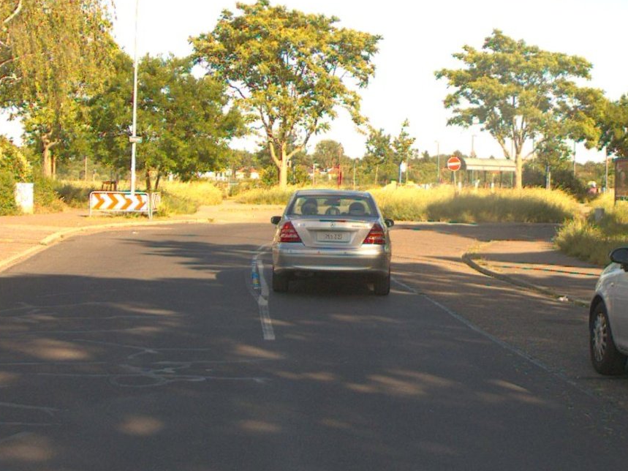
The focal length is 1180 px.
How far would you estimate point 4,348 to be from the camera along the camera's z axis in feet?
35.7

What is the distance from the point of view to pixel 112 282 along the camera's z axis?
18.2 meters

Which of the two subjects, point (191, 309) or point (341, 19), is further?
point (341, 19)

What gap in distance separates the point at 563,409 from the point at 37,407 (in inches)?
143

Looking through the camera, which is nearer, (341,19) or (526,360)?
(526,360)

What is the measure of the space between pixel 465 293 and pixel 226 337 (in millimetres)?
6375

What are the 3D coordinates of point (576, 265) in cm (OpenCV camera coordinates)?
(513, 55, 2304)

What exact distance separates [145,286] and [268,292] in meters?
2.09

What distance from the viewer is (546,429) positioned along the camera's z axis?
763cm

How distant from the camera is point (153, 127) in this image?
48.9 meters

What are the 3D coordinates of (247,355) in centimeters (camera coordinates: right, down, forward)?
(-59, 101, 1060)

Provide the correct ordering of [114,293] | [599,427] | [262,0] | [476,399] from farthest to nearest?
[262,0]
[114,293]
[476,399]
[599,427]

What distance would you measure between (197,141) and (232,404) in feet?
141

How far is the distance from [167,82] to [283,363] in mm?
41604

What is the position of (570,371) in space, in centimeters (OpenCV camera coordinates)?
(217, 109, 1000)

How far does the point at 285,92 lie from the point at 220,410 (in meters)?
63.1

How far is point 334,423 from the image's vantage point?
24.9 ft

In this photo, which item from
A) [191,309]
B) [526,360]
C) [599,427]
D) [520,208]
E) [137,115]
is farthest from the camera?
[520,208]

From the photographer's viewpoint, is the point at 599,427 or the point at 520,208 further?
the point at 520,208

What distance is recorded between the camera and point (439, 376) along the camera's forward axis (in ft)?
31.7

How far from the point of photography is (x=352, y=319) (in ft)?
44.9

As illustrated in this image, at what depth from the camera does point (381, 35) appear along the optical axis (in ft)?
234

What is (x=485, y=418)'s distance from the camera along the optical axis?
8.01 metres
